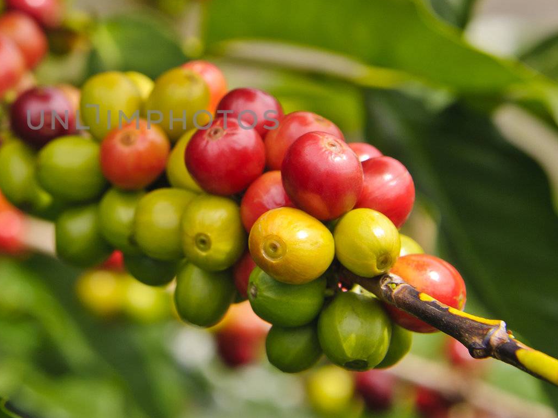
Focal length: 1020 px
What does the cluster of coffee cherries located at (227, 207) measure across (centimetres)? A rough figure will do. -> Something like 4 cm.
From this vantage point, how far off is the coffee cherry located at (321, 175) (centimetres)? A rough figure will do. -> About 17 cm.
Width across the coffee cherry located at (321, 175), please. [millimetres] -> I'd estimate 14 mm.
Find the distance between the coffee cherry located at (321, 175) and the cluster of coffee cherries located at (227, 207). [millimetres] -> Just about 23 mm.
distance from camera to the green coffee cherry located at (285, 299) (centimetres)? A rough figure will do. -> About 18 cm from the camera.
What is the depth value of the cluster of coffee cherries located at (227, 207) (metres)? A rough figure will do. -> I'd estimate 0.19 m.
